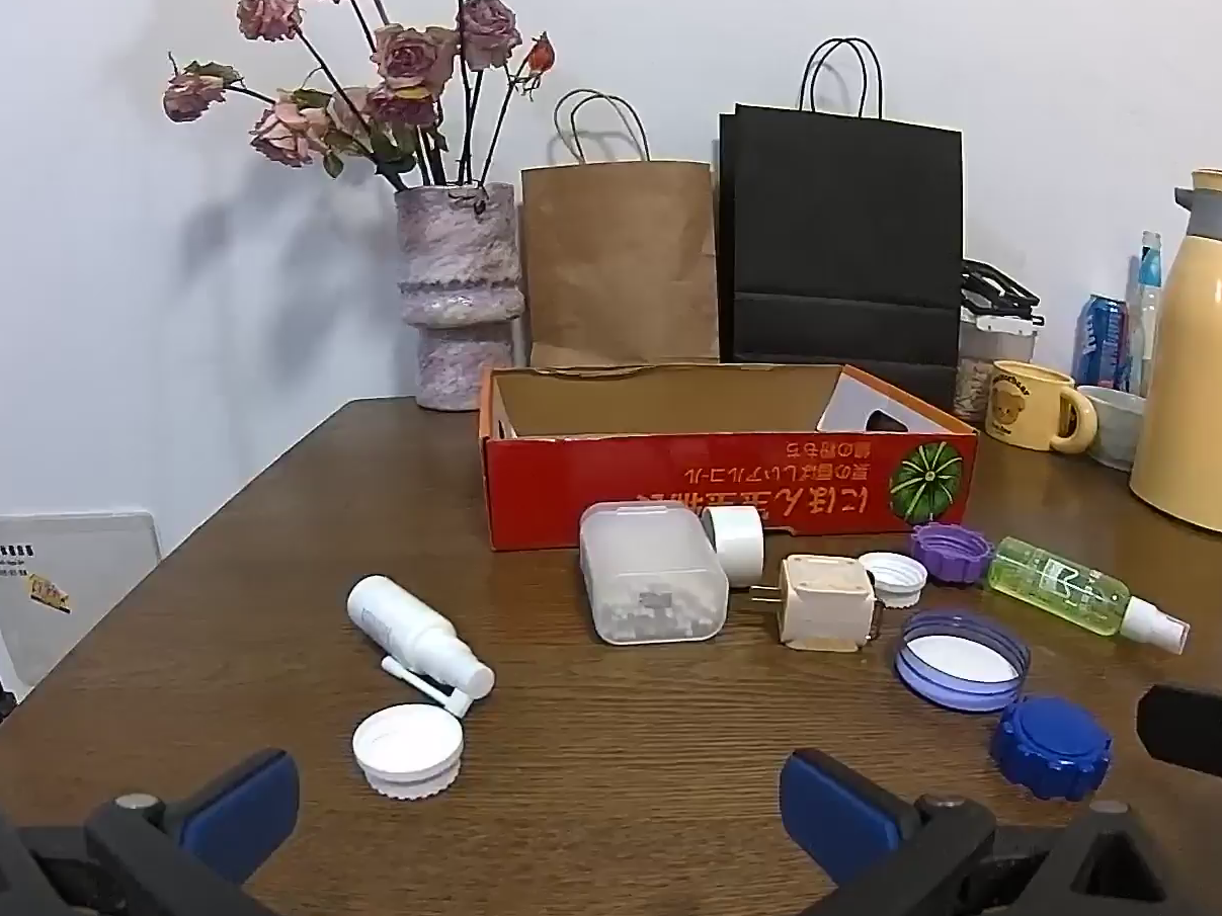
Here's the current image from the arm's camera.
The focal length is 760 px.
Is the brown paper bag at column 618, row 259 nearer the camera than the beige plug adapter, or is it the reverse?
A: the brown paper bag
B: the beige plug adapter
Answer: B
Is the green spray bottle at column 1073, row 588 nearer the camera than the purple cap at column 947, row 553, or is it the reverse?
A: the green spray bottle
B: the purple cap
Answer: A
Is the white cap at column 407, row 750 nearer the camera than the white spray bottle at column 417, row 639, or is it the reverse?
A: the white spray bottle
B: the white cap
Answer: B
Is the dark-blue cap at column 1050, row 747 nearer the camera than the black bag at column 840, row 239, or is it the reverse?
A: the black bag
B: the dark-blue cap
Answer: B
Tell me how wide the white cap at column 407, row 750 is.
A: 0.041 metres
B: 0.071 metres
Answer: A
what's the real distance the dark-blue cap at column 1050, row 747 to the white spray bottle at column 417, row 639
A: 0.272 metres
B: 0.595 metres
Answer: A
